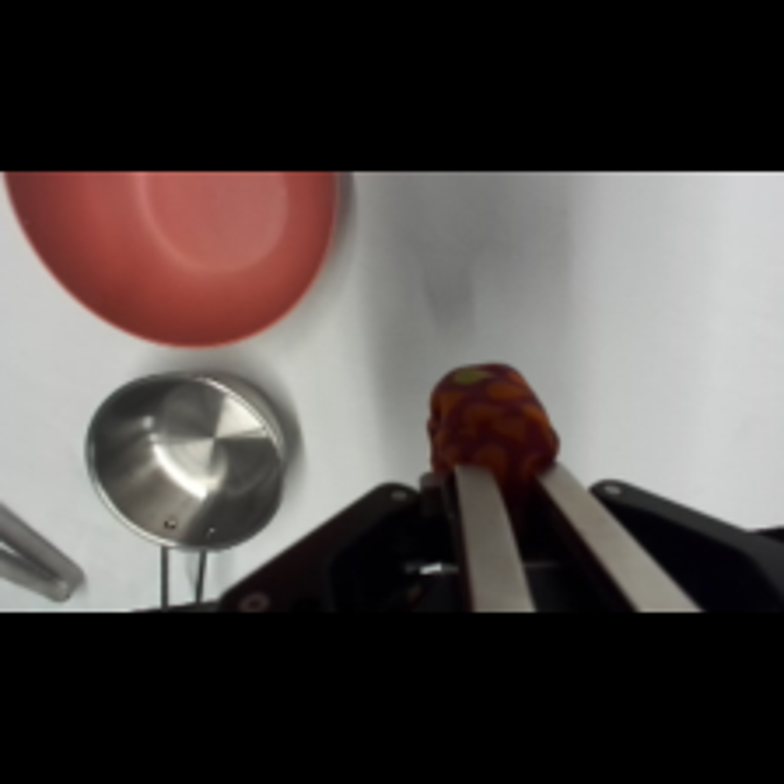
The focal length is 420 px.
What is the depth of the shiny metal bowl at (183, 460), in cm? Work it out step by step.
Actual span ≈ 12.6 cm
Opposite edges: (187, 376), (187, 547)
Span in pixels = 547 - 376 = 171 px
Depth = focal length · actual span / span in pixels = 420 · 12.6 / 171 = 30.9 cm
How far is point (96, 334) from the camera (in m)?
0.30
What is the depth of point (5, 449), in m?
0.33
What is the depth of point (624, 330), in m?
0.30
